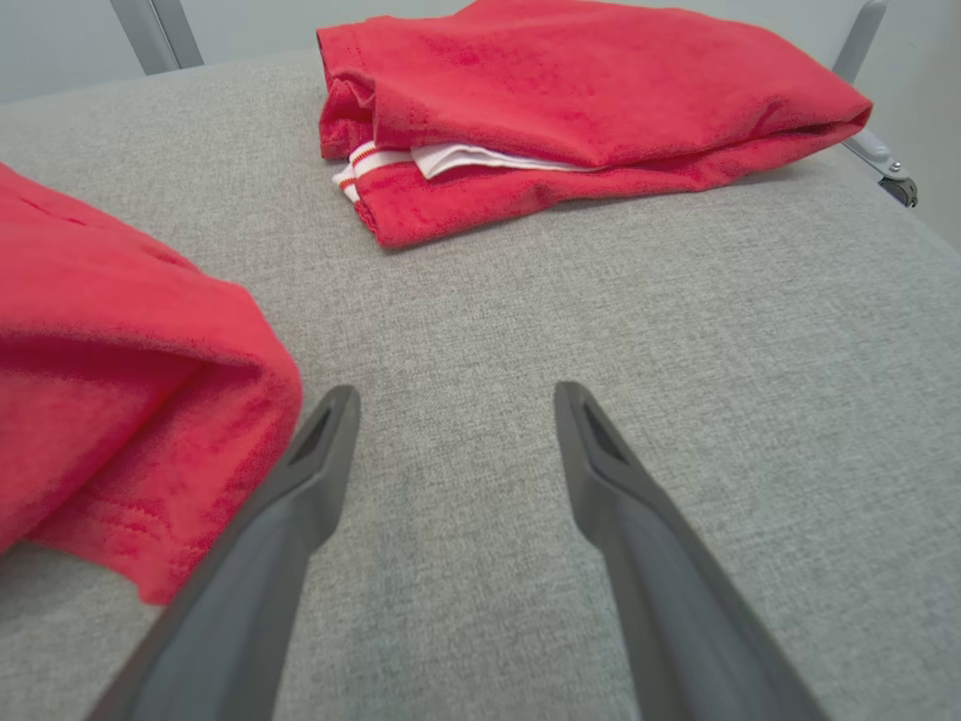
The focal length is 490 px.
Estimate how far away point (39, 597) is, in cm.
11.4
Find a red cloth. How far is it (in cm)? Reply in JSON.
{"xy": [675, 96], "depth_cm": 19.4}
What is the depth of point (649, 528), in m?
0.070
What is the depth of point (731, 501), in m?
0.124
